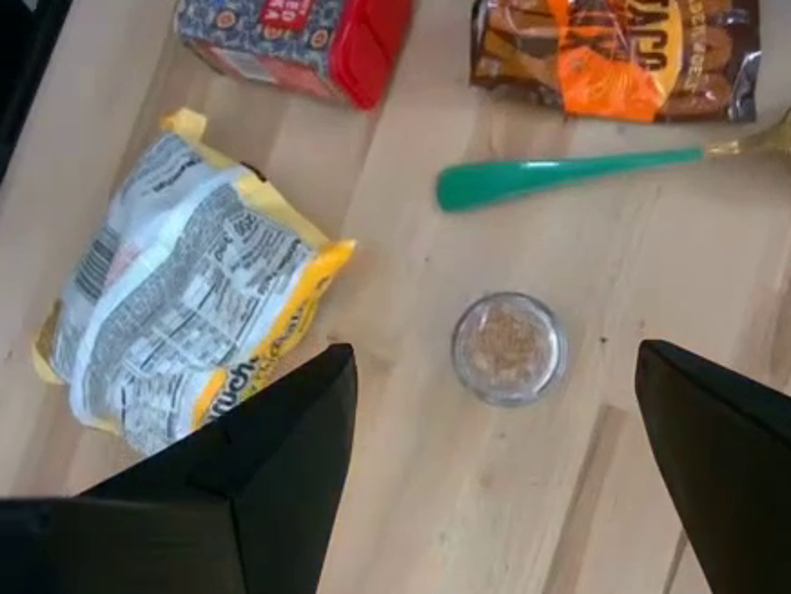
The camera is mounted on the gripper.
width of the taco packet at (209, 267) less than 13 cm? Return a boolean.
True

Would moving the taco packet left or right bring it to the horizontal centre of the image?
Right

